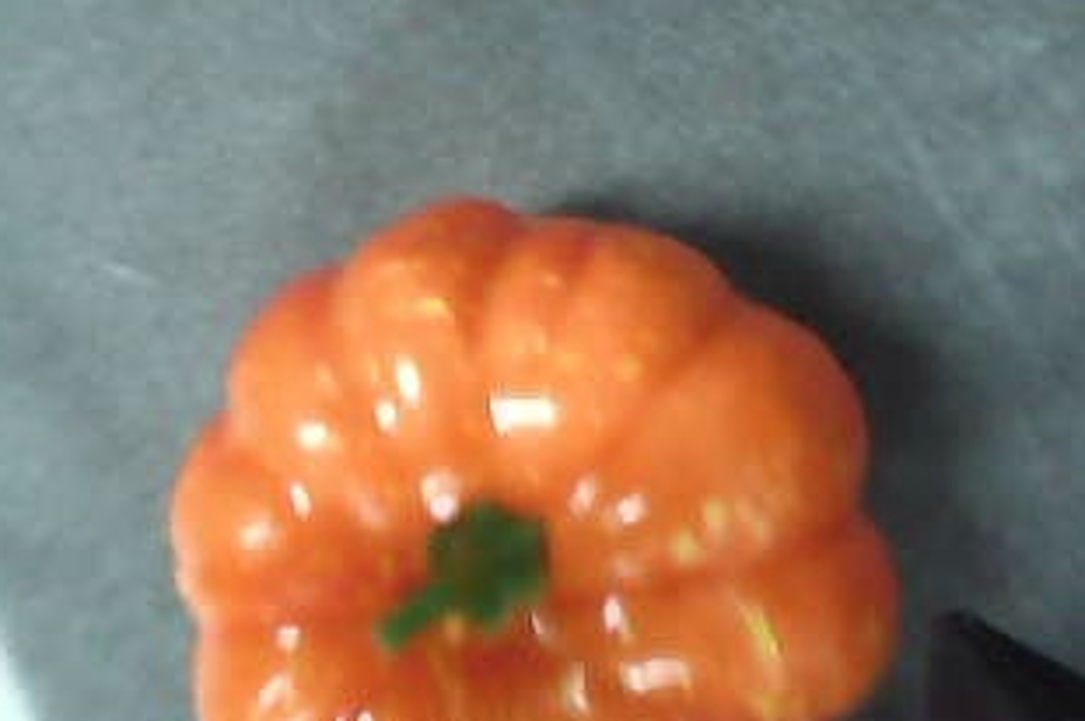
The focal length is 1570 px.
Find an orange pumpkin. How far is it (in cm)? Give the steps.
Location: (537, 579)
Edge pixels: (222, 414), (832, 719)
Apparent size = sqrt((832 - 222)^2 + (719 - 414)^2) = 682 px
True size ≈ 7.4 cm
Distance from the camera = focal length * true size / apparent size = 1570 * 7.4 / 682 = 17.0 cm
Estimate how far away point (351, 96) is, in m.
0.221
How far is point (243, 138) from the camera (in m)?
0.225
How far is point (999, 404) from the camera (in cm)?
20.1
